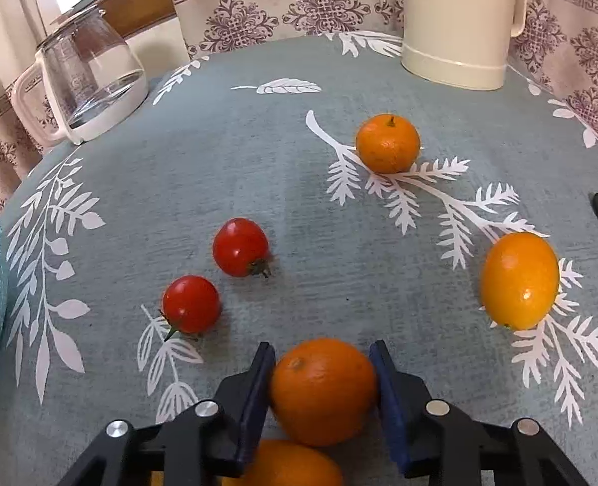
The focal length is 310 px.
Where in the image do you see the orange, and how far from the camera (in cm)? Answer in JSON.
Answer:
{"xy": [323, 390], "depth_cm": 8.6}

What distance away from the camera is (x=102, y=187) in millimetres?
250

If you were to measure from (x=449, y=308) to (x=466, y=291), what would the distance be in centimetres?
1.3

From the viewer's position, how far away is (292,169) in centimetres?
20.2

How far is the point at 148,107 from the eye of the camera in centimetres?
35.4

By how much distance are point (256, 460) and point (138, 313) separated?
113 millimetres

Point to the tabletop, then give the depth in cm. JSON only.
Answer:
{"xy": [235, 161], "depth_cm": 22.0}

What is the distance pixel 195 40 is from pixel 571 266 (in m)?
0.576

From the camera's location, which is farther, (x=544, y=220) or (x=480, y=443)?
(x=544, y=220)

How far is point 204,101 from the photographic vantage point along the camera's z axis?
1.016 feet

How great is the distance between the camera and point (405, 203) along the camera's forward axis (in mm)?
167

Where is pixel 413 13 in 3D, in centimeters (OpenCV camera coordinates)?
(11.1, -24.3, 23.9)

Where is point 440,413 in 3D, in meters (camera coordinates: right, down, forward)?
(0.037, 0.044, 0.066)

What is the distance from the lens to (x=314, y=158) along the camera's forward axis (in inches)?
8.06

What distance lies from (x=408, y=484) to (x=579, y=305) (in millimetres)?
123

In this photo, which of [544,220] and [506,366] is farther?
[544,220]

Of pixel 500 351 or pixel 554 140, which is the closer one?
pixel 500 351

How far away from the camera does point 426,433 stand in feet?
0.207

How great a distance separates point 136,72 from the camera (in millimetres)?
386
